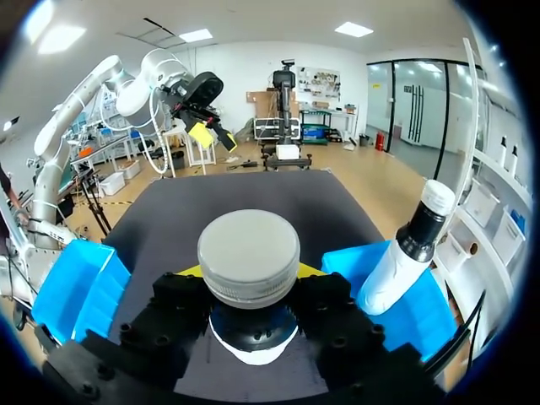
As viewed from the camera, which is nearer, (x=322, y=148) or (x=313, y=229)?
(x=313, y=229)

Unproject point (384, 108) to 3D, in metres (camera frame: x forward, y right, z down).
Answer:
(2.987, 2.850, -2.052)

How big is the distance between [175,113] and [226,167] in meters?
2.40

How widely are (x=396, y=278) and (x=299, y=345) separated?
5.79 inches

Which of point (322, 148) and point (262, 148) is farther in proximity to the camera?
point (322, 148)

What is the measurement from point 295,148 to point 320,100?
221.5cm

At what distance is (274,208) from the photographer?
442mm

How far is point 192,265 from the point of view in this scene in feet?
0.97

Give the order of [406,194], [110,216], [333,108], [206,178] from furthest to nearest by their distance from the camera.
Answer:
[333,108] > [406,194] > [110,216] > [206,178]

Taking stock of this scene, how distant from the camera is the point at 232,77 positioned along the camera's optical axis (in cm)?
320.1

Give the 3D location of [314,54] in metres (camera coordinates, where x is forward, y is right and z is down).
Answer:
(2.936, 1.222, -3.246)

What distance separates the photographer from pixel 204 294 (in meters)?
0.07

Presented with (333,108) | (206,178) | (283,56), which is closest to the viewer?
(206,178)

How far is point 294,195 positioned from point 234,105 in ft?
12.19

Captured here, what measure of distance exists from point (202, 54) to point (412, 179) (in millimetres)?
4820

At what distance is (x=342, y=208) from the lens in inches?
16.88

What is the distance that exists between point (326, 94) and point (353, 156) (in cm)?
175.1

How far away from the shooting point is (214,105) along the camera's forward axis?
3.51 meters

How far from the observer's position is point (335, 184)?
0.54 m

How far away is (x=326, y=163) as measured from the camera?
269.7 centimetres

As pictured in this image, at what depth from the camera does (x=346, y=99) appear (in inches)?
138.26

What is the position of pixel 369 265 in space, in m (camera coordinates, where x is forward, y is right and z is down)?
(0.242, 0.183, 0.113)

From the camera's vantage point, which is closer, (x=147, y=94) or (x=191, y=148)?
(x=147, y=94)
